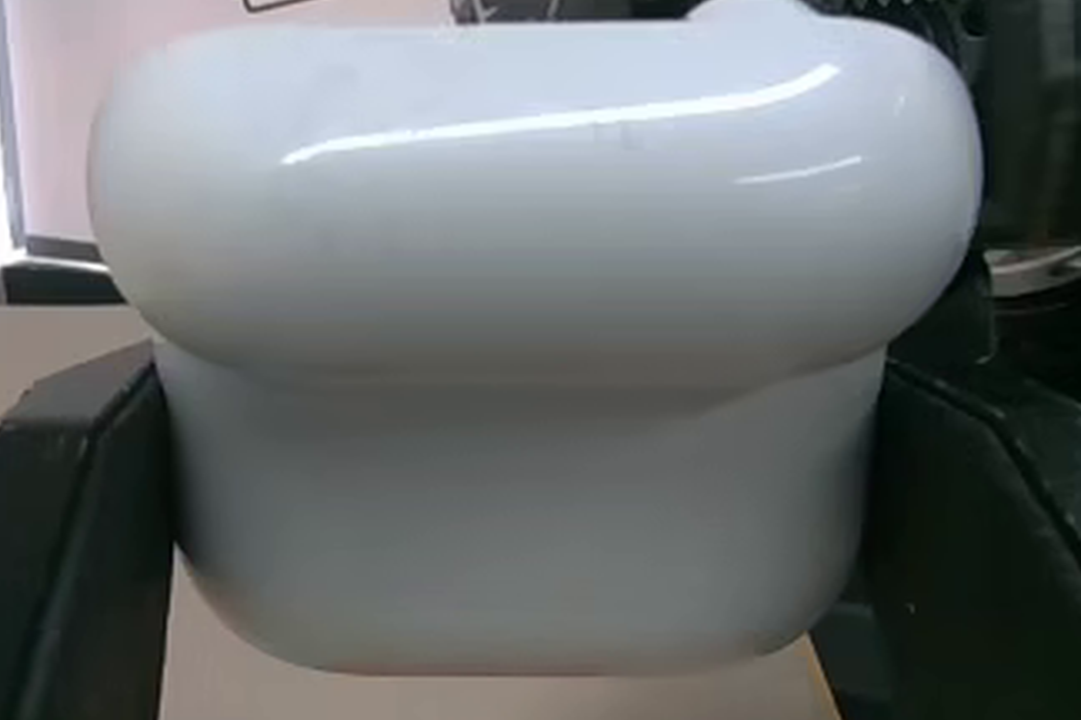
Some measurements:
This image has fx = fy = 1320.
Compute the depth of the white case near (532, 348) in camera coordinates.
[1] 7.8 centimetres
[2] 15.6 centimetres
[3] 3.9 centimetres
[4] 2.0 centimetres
1

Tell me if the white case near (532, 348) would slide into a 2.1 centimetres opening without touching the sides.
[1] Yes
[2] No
2

